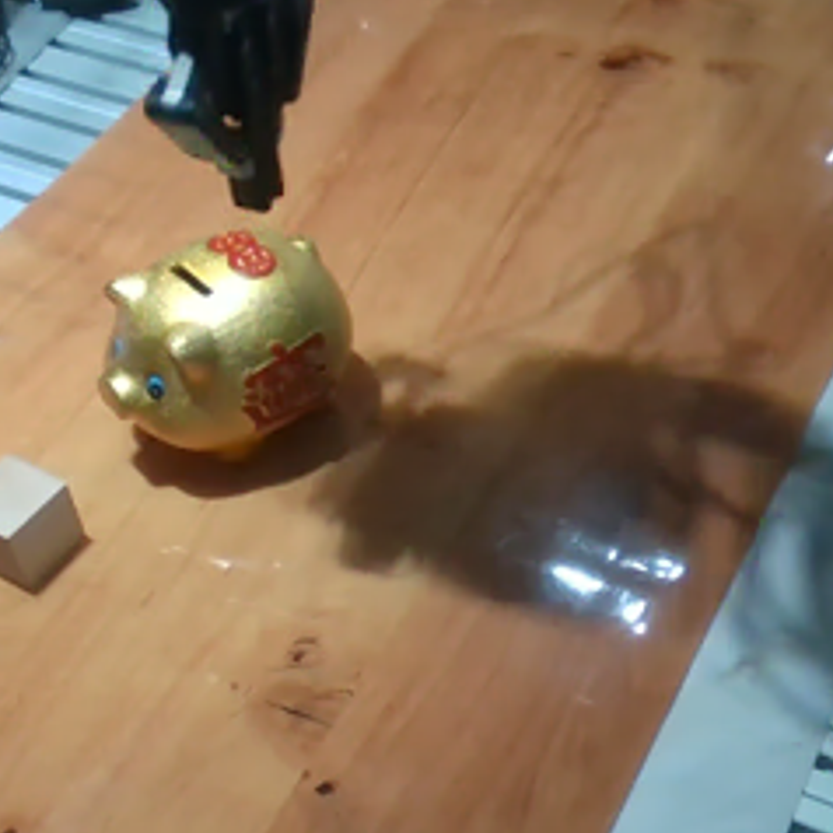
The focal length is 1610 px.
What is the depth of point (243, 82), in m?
0.773
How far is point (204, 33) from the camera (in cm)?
74.2
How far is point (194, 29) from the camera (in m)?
0.741
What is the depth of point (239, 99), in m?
0.780
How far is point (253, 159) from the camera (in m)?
0.810
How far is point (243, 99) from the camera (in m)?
0.780
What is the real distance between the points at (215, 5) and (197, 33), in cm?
1.7
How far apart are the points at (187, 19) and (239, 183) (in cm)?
9.9
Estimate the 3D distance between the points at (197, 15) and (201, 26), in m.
0.005
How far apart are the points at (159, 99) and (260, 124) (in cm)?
9.7
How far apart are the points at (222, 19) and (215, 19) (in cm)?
0.6
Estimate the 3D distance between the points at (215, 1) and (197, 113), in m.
0.051
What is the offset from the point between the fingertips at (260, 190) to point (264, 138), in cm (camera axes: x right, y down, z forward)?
0.3, -2.5, -1.0
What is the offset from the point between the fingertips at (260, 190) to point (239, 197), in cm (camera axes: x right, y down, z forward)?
-0.7, 0.9, -2.7
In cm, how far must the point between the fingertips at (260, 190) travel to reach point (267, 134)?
3.0
